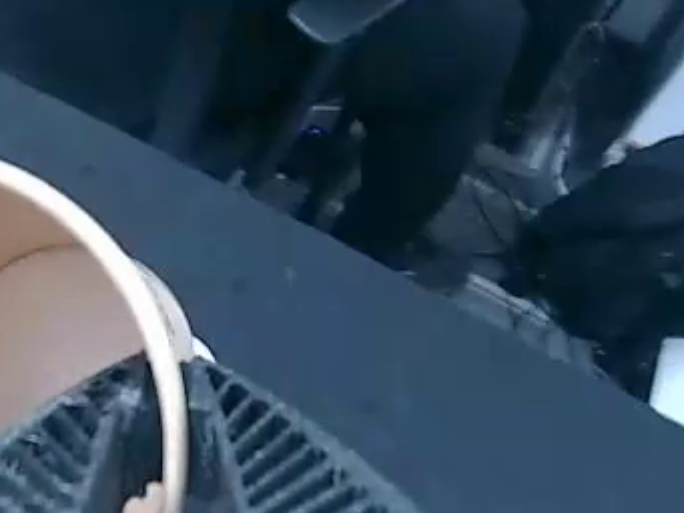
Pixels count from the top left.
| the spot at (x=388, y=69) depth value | 0.95 metres |
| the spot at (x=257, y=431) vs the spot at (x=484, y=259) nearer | The spot at (x=257, y=431) |
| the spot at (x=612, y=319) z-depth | 1.33 metres |
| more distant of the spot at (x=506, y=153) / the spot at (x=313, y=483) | The spot at (x=506, y=153) |
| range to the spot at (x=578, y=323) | 1.42 metres |
